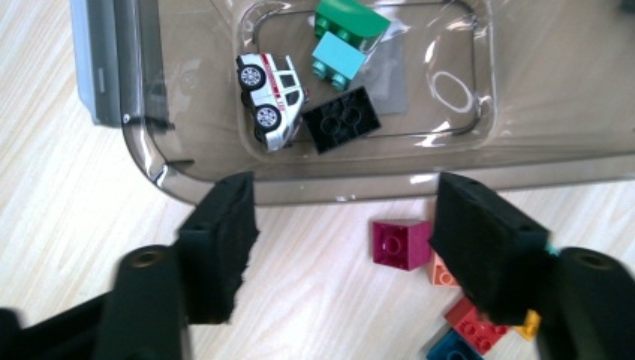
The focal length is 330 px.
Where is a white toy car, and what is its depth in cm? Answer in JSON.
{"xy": [271, 98], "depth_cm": 20.7}
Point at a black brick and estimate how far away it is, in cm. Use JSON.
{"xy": [340, 122], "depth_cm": 22.7}
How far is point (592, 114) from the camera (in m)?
0.254
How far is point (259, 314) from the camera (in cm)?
25.8
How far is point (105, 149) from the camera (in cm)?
25.2
